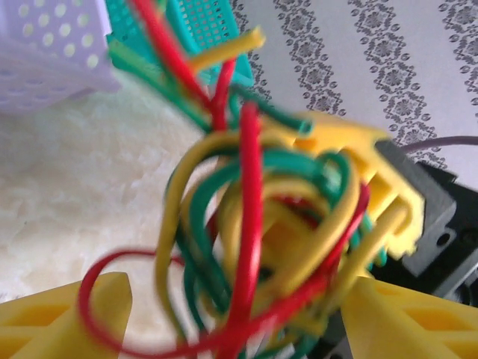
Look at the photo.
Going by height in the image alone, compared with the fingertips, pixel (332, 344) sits lower.
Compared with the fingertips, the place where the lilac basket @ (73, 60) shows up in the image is higher.
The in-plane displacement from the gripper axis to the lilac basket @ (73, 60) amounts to 10.7 cm to the left and 6.0 cm up.
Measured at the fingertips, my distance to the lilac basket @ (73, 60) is 18.4 cm.
